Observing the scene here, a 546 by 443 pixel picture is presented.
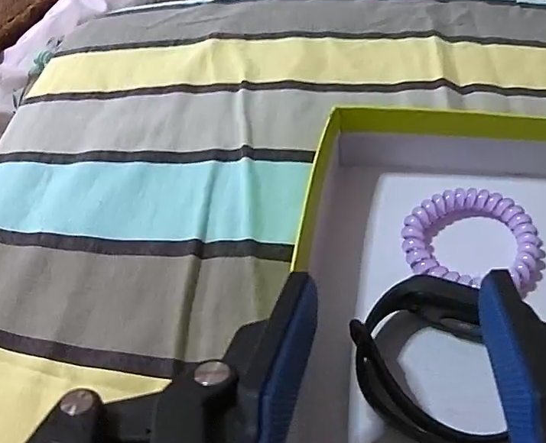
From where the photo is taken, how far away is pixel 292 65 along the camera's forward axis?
0.846 ft

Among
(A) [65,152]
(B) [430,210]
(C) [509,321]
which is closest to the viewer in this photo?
(C) [509,321]

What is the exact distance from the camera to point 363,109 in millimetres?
181

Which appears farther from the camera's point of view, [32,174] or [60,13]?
[60,13]

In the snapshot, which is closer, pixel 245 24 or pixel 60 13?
pixel 245 24

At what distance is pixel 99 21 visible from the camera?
1.082 feet

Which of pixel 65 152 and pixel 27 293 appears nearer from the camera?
pixel 27 293

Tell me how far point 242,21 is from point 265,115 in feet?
0.333

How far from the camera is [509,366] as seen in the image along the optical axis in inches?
3.26

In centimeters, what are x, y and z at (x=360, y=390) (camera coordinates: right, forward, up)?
(2.6, 14.7, -5.6)

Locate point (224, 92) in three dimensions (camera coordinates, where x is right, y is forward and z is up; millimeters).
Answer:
(-28, 251, 69)

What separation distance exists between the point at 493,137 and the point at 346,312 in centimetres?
9.4

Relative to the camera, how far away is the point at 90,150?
0.781 ft

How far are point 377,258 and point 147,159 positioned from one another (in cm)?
12.2

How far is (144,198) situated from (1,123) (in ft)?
0.981

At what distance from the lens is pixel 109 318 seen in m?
0.178

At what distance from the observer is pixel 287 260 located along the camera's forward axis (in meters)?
0.183

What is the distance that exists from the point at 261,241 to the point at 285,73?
0.110 metres

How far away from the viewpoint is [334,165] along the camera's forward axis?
19.1cm

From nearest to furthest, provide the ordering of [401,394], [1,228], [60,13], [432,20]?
[401,394] < [1,228] < [432,20] < [60,13]

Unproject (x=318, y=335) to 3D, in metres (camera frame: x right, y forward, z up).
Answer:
(0.015, 0.160, -0.040)

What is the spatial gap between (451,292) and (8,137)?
26.1 cm

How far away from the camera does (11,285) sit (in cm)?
19.4
